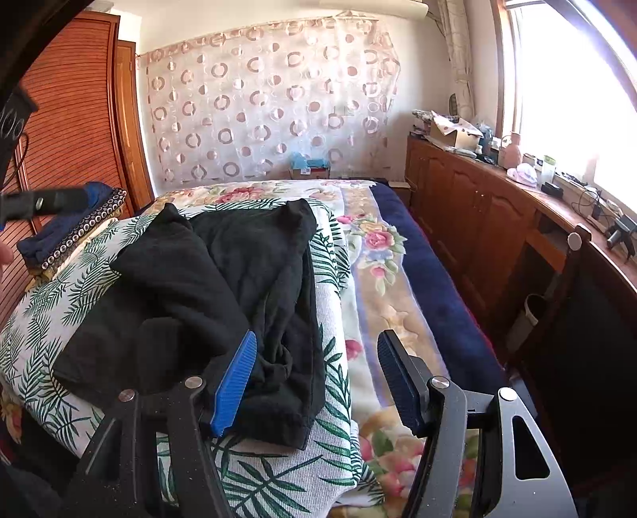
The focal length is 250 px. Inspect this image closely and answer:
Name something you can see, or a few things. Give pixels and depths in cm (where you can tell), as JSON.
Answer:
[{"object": "palm-leaf cloth", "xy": [331, 331], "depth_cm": 22.4}, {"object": "black garment", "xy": [223, 287]}, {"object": "cabinets", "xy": [470, 207], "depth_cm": 119.0}, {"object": "quilt-covered bed", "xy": [374, 255], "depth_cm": 80.3}]

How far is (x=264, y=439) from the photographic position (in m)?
0.141

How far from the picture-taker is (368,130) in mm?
1780

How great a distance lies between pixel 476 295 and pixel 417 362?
140.0 centimetres

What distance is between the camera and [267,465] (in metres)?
0.130

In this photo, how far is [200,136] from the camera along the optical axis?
1749 millimetres

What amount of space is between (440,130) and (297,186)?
1.042m

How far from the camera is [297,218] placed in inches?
13.07

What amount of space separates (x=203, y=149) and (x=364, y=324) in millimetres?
2062

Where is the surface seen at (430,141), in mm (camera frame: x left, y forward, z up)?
(-822, 1513, 978)

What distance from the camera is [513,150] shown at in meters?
0.949

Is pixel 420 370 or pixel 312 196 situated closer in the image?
pixel 420 370

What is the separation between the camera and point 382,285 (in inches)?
27.26

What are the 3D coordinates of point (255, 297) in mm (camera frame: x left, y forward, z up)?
(59, 234, -21)

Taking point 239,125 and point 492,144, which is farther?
point 239,125

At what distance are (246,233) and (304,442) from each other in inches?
10.23

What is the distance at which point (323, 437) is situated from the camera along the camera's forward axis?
145 mm

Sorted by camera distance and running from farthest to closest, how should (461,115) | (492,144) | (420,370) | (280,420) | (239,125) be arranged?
1. (239,125)
2. (461,115)
3. (492,144)
4. (280,420)
5. (420,370)
